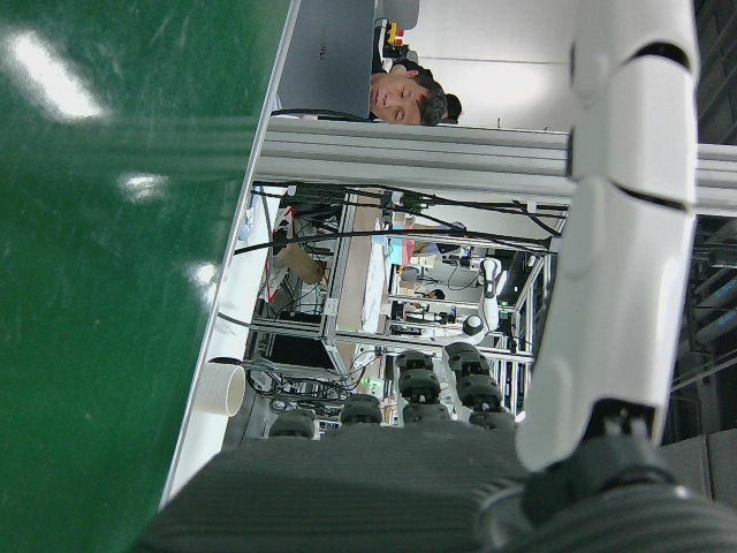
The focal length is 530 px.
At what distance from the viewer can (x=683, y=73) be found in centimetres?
7.5

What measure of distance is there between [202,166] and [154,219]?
54 mm

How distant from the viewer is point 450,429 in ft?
0.335

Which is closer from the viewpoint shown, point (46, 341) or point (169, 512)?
point (169, 512)

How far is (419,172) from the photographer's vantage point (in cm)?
49.2

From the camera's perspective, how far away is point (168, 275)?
252mm

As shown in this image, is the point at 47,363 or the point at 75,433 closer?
the point at 47,363

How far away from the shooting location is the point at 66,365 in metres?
0.182

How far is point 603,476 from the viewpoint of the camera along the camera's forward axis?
0.066m

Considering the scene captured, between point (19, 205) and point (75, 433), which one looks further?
point (75, 433)

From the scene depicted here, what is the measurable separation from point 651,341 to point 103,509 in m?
0.225

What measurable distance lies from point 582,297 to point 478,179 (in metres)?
0.429

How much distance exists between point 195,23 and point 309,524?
0.237 meters

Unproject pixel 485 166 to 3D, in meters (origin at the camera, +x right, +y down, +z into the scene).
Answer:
(0.105, -0.104, 0.486)

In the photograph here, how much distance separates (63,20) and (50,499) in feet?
0.510

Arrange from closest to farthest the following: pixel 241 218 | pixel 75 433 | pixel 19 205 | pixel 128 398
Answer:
pixel 19 205, pixel 75 433, pixel 128 398, pixel 241 218

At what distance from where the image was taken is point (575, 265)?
7.5 centimetres

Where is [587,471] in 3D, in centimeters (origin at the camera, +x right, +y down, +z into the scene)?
(2.7, 2.4, 6.7)

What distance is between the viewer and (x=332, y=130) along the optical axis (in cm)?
51.3

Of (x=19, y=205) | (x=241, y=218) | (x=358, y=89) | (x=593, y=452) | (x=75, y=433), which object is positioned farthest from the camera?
(x=358, y=89)

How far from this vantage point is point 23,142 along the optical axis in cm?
14.8

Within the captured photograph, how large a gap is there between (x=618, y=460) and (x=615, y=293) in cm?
2.1

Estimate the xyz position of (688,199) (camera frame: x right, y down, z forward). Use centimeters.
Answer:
(4.2, -1.1, 7.1)
